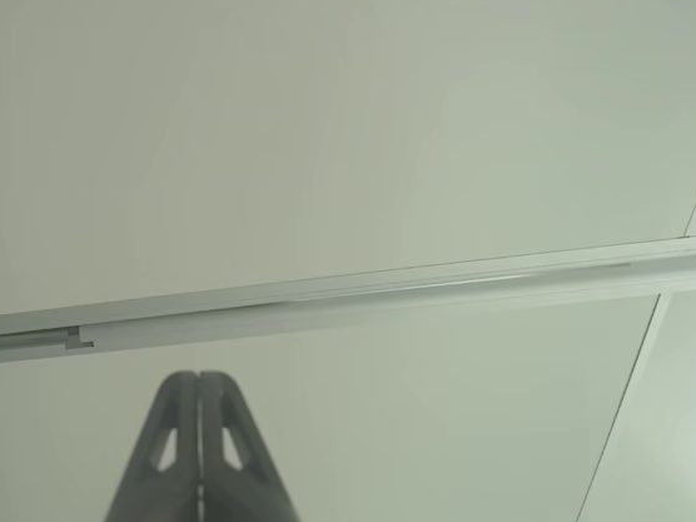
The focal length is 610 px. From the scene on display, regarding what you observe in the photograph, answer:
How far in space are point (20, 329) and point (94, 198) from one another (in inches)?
7.51

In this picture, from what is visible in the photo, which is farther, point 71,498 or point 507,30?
point 71,498

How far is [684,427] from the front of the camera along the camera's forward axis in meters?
1.03

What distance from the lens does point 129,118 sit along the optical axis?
59.5 cm

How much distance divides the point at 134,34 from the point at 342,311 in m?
0.39

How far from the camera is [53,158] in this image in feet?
1.93

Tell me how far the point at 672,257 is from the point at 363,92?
0.48m

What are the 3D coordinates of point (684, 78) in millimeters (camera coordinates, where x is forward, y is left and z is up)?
(764, -350, 190)

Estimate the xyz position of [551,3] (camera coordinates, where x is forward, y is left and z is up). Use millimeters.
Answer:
(680, -190, 246)

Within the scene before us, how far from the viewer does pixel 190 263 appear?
0.68m

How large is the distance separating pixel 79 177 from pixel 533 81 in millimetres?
478

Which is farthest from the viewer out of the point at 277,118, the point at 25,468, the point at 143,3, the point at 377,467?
the point at 377,467

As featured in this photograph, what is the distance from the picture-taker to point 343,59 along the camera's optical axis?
63.9 cm

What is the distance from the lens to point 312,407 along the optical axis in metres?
0.83

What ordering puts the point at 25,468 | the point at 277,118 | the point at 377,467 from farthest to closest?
the point at 377,467 > the point at 25,468 > the point at 277,118

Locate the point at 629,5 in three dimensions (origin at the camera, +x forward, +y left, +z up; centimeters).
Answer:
(70.7, -27.0, 24.8)

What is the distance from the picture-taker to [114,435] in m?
0.76

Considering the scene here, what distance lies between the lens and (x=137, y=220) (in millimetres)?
641

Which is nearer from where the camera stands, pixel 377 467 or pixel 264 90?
pixel 264 90

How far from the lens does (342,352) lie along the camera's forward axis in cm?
80.5

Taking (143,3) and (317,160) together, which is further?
(317,160)

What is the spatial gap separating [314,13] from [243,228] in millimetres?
221

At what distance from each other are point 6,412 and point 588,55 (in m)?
0.78
